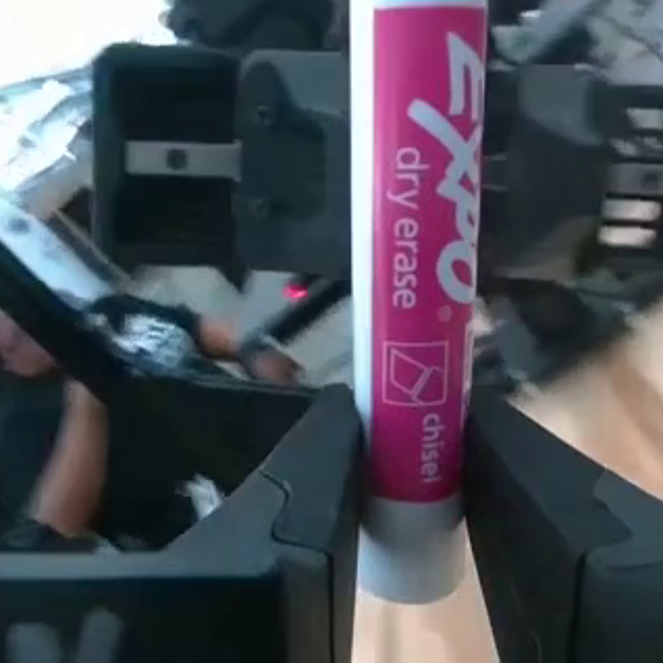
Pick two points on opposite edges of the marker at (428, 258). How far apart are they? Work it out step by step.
Physical size ≈ 1.6 cm
Edges: (352, 258), (474, 258)
Apparent size = 474 - 352 = 122 px
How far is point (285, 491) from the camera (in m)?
0.070
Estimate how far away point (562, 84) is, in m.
0.191
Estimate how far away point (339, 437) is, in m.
0.086
